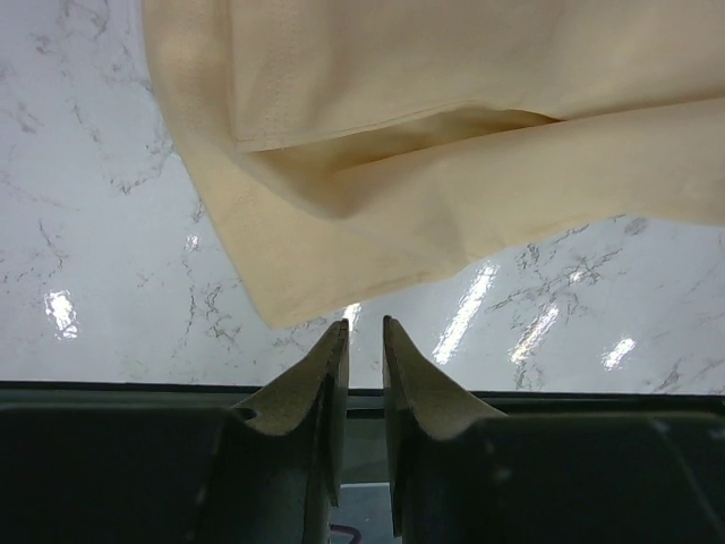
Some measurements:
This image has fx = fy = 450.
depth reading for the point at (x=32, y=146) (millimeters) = 175
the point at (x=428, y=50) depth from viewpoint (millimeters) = 166
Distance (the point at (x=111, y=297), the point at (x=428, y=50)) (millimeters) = 198
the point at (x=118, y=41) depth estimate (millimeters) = 154
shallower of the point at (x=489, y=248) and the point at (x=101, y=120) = point at (x=101, y=120)
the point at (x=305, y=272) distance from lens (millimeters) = 235
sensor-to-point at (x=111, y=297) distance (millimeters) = 234
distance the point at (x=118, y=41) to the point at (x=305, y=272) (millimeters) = 127
